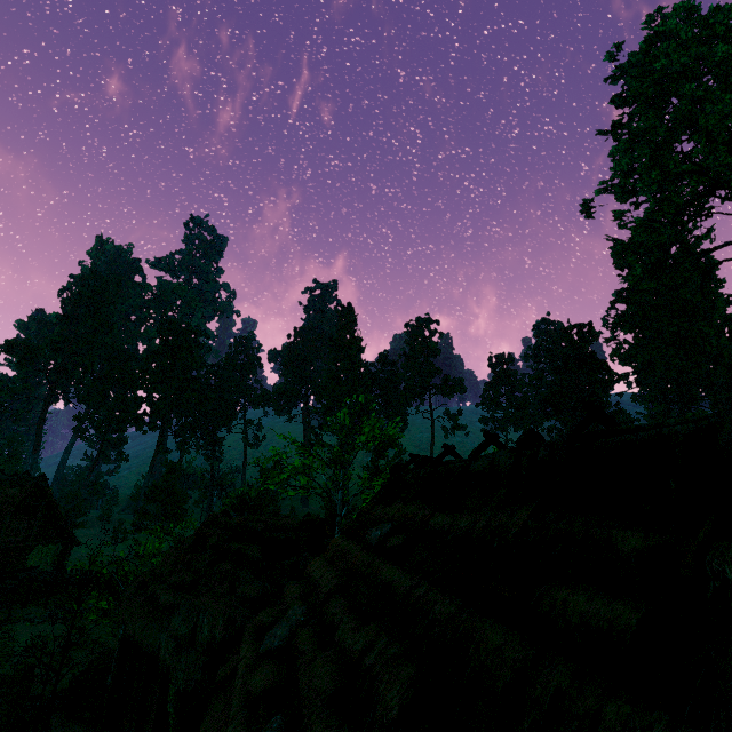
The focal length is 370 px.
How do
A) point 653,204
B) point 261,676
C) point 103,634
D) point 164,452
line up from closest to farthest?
point 261,676 → point 103,634 → point 653,204 → point 164,452

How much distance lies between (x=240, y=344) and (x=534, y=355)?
4807 cm

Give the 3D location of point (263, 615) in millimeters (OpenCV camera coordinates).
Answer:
(-2236, 5460, 7996)

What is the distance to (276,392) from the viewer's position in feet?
190

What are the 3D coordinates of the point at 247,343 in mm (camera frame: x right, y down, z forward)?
(-20589, -3879, 63656)

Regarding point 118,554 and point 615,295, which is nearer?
point 118,554

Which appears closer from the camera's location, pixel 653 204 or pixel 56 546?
pixel 56 546

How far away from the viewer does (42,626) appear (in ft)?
62.2

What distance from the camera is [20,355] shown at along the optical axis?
47.4 m

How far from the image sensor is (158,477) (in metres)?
63.5

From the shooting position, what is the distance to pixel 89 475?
49.6m

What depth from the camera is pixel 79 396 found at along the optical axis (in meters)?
51.1

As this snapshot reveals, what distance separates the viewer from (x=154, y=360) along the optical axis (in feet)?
170

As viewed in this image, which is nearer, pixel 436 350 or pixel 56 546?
pixel 56 546

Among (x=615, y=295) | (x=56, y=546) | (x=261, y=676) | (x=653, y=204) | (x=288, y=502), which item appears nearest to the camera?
(x=261, y=676)

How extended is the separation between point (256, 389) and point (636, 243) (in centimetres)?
5584

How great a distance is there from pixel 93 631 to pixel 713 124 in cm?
5139

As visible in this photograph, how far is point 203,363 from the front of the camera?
55.3 m

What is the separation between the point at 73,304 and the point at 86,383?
38.2 feet

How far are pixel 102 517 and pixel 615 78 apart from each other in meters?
81.3

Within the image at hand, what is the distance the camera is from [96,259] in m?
76.7

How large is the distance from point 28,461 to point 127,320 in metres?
29.2

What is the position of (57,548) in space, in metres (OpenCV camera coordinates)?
(-22.00, 13.02, 26.12)
